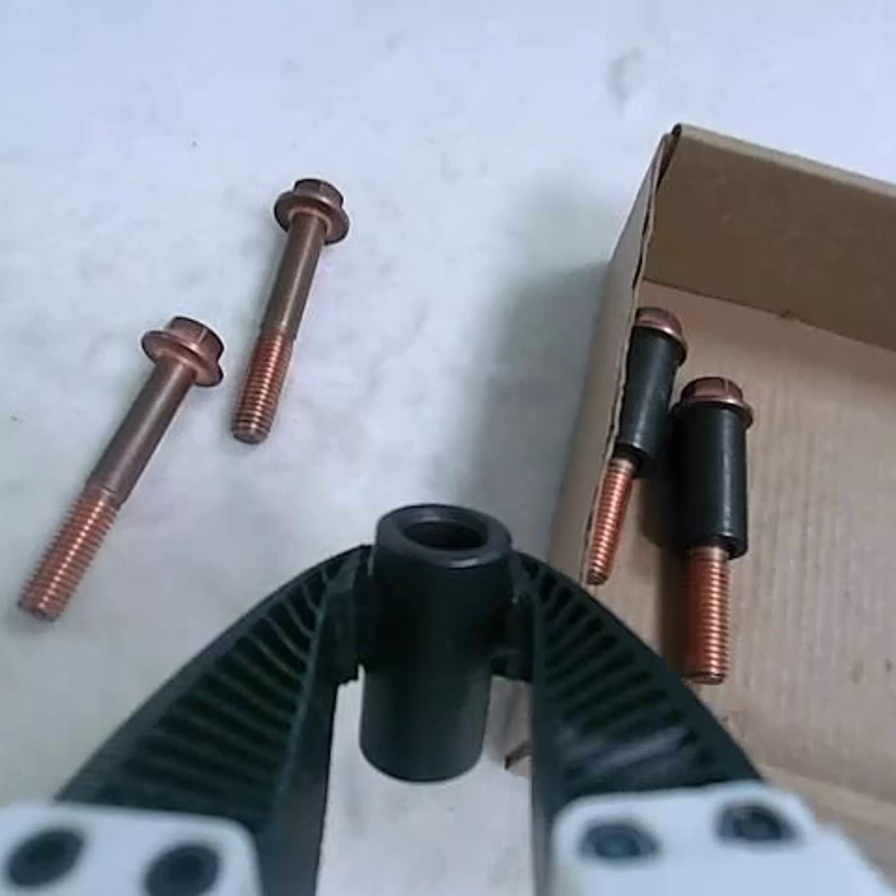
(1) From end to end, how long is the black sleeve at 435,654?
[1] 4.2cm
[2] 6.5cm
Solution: 1
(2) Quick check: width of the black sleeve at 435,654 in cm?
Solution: 2.1cm
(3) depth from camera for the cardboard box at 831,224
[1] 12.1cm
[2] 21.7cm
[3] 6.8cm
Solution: 2
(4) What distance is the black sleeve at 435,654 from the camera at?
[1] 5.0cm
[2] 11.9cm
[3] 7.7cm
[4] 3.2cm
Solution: 2
